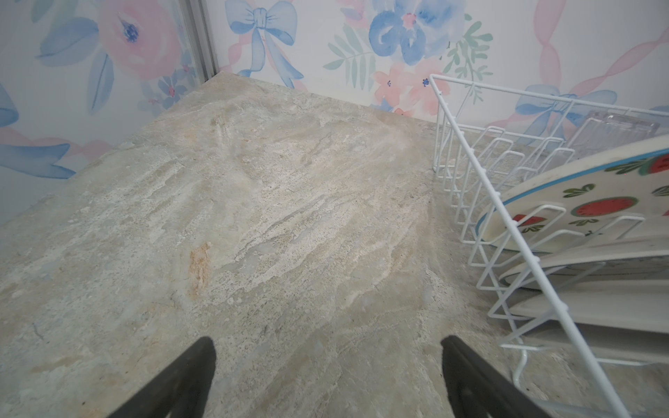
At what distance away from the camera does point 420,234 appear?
288 mm

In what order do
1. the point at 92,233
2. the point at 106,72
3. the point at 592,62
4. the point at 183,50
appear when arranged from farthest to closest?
the point at 183,50
the point at 592,62
the point at 106,72
the point at 92,233

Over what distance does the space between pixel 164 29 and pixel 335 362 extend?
0.558m

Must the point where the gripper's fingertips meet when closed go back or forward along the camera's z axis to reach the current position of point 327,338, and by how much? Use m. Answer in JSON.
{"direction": "forward", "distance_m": 0.109}

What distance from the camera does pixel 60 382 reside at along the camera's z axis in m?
0.165

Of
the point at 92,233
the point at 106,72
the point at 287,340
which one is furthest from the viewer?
the point at 106,72

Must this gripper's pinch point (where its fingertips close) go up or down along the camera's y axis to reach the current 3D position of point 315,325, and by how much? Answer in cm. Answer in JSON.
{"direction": "down", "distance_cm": 4.1}

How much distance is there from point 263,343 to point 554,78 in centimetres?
57.8

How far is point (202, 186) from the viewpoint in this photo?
0.294m

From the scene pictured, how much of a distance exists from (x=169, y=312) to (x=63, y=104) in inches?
12.34

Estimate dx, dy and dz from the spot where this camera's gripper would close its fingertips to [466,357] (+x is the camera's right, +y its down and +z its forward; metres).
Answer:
(0.047, -0.006, -0.015)

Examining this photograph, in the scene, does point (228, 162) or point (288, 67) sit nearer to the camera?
point (228, 162)

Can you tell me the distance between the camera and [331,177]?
334 mm

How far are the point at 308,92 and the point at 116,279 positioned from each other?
426mm

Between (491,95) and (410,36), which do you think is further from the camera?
(491,95)

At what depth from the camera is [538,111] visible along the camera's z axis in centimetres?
43.4

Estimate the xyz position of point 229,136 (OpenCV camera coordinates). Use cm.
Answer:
(-15.6, -11.5, 36.6)

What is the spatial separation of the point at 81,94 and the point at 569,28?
0.714 metres

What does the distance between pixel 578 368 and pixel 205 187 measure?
16.66 inches

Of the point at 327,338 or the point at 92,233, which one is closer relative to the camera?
the point at 327,338

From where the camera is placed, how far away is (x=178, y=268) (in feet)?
0.740

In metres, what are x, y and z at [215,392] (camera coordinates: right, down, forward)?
(-0.083, 0.122, 0.171)

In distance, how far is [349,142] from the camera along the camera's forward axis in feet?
1.288

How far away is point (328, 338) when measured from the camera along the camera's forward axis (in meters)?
0.203

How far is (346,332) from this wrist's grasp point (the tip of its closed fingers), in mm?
124

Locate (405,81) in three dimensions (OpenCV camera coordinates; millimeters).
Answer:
(149, -241, 452)

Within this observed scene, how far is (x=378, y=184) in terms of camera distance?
1.104ft
